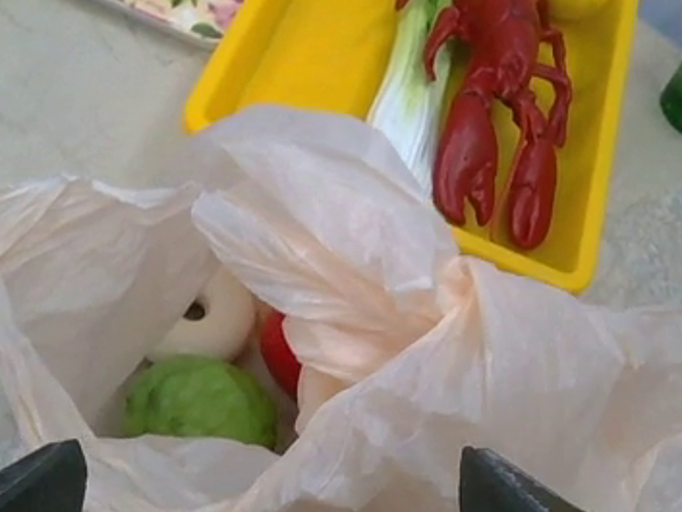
Is it the case that pixel (507, 130) is closer to the camera than pixel (369, 416)?
(A) No
(B) Yes
A
the depth at pixel (238, 228)?
(A) 28.6 cm
(B) 19.0 cm
B
Distance of pixel (331, 155) from the lens?
(A) 3.3 cm
(B) 5.9 cm
(C) 10.5 cm
(D) 18.8 cm
D
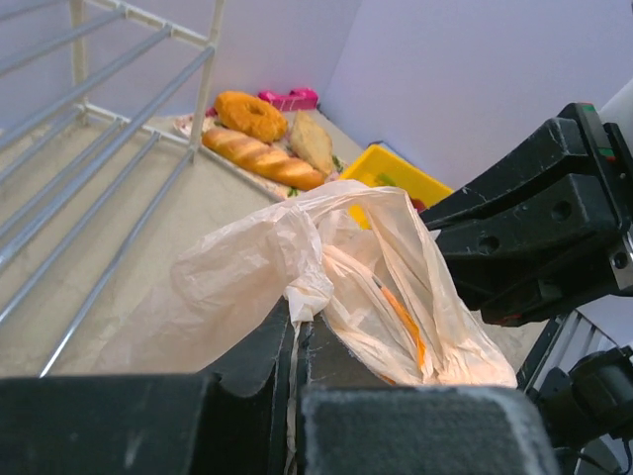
Is it the case that pixel (330, 350) is closer to the camera than pixel (541, 277)?
(A) Yes
(B) No
A
the depth at pixel (542, 312)?
(A) 13.0 cm
(B) 18.8 cm
B
Distance of pixel (229, 254) from the lens?
(A) 16.1 cm
(B) 8.2 cm
(C) 4.2 cm
A
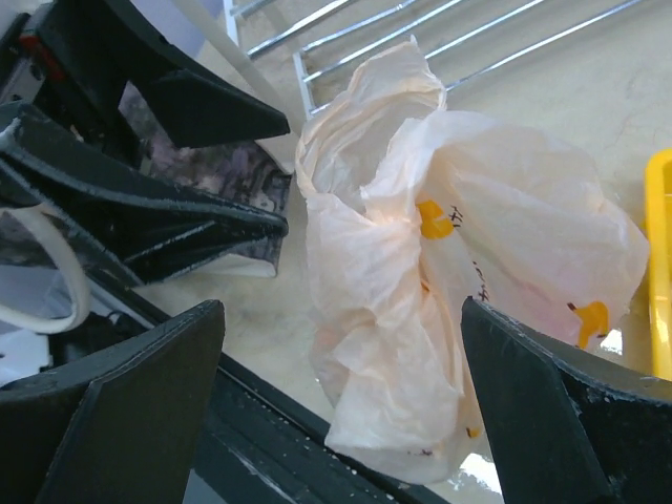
Is it the case that pixel (78, 132) is closer to the camera than pixel (47, 462)?
(A) Yes
(B) No
B
the depth at pixel (604, 269)?
(A) 18.6 cm
(B) 27.0 cm
(C) 8.8 cm
(D) 12.8 cm
B
Distance of pixel (384, 338) from the lens?
(A) 31.6 cm
(B) 70.2 cm
(C) 47.1 cm
(D) 21.2 cm
D
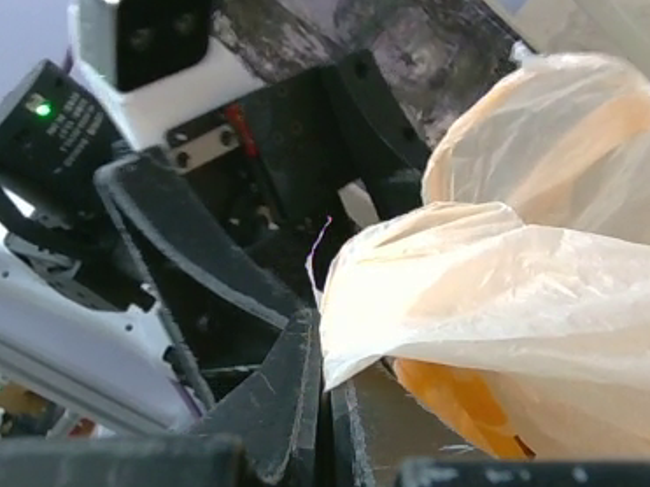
Is it the case that pixel (242, 424) is closer to the camera than pixel (9, 55)?
(A) Yes
(B) No
A
the depth at pixel (580, 156)?
(A) 31.6 cm
(B) 16.4 cm
(C) 60.5 cm
B
Distance of pixel (70, 230) from the lens?
(A) 34.5 cm
(B) 21.8 cm
A
